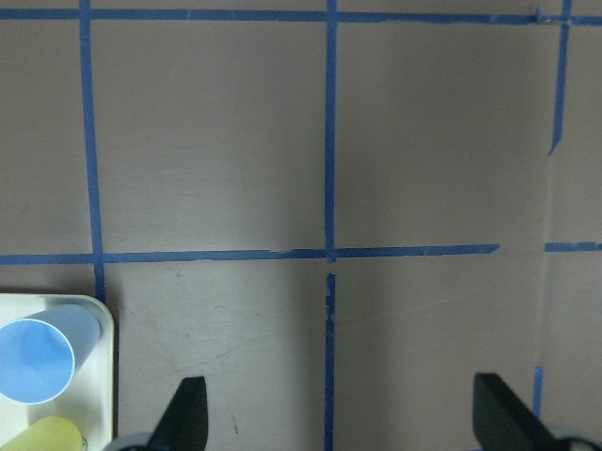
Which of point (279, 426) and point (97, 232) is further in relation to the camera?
point (279, 426)

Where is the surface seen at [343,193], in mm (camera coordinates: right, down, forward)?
(36, -35, 456)

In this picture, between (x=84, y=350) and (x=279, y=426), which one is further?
(x=279, y=426)

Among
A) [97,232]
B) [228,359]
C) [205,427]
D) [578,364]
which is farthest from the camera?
[578,364]

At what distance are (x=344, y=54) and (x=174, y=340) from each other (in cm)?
34.3

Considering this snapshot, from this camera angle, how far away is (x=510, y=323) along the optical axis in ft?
1.622

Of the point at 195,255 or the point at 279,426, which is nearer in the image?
the point at 195,255

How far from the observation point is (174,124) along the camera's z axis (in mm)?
431

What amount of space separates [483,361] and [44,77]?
543 millimetres

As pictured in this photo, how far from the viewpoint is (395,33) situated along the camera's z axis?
43.1 centimetres

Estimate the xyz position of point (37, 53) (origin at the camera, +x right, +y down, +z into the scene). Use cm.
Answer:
(-25.4, -16.3, 41.0)

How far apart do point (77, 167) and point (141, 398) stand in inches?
9.99

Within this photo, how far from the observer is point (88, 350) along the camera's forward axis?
42.5cm

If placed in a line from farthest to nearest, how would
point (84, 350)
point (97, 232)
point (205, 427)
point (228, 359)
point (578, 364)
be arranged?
point (578, 364), point (228, 359), point (97, 232), point (84, 350), point (205, 427)

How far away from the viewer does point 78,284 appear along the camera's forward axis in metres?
0.453

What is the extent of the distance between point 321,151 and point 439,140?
123 mm

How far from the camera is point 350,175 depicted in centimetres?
45.3

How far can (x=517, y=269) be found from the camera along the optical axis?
484 millimetres

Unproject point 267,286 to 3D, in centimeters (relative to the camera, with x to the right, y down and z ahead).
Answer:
(-4.3, 6.3, 46.7)

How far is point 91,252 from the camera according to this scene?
1.468ft

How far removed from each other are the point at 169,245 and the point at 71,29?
0.730 ft

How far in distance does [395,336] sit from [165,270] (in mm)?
258

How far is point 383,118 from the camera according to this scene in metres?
0.446
